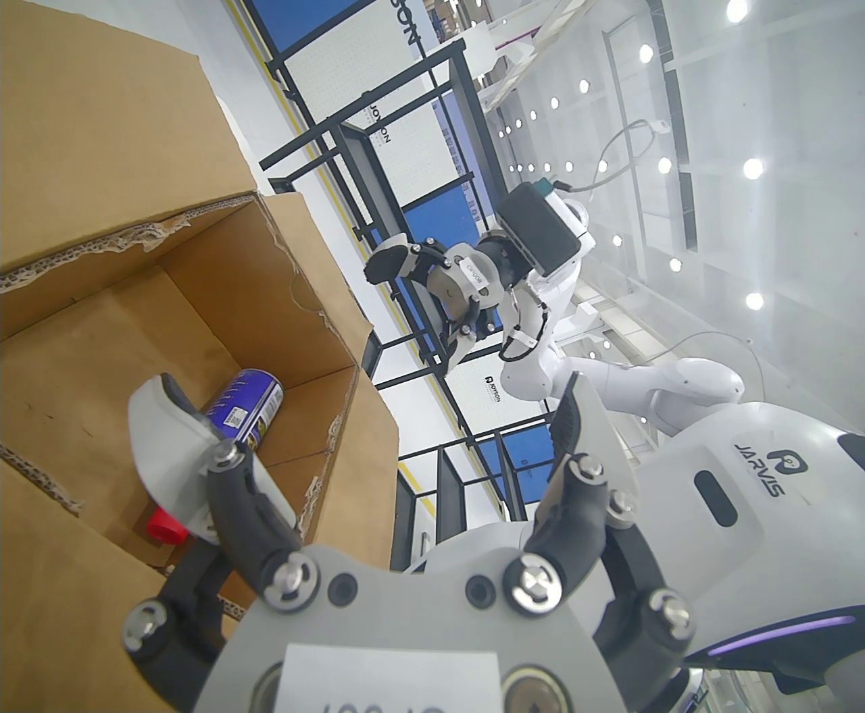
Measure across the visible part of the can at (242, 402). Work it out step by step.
Actual size ≈ 5.9 cm
Edges: (222, 392), (272, 418)
Size in the image = sqrt((272 - 222)^2 + (418 - 392)^2) = 56 px
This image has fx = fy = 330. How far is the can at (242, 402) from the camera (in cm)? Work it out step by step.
Distance from the camera = focal length * actual size / size in the image = 330 * 5.9 / 56 = 34.8 cm
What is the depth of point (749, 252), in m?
3.570
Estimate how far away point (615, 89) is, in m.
3.889
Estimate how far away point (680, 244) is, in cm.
427.2
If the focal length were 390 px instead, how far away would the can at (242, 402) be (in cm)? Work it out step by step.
Distance from the camera = focal length * actual size / size in the image = 390 * 5.9 / 56 = 41.1 cm
